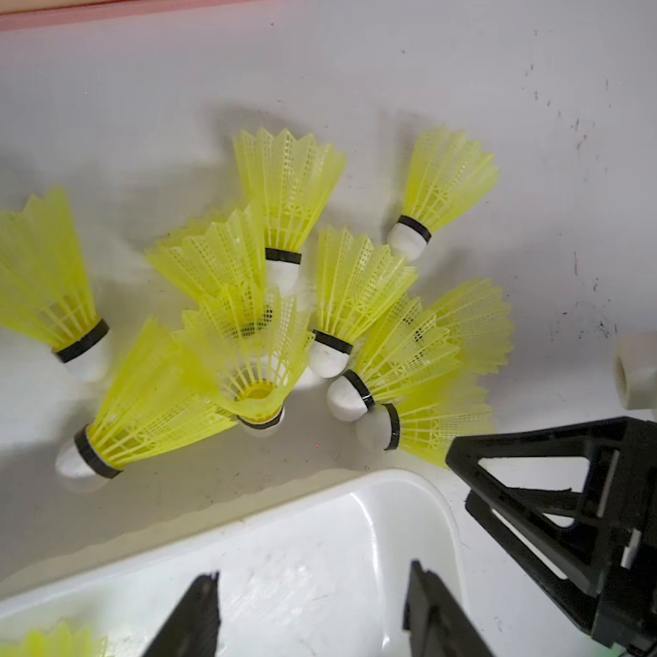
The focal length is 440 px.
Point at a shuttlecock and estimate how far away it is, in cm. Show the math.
Position in the image: (452, 175)
Edges: (410, 166), (457, 217)
Apparent span = √((457 − 410)² + (217 − 166)²) = 69 px
True span ≈ 4.5 cm
Depth = focal length × true span / apparent span = 440 × 4.5 / 69 = 28.7 cm
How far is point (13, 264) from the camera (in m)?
0.169
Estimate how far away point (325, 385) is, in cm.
27.8
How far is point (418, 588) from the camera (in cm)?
9.0
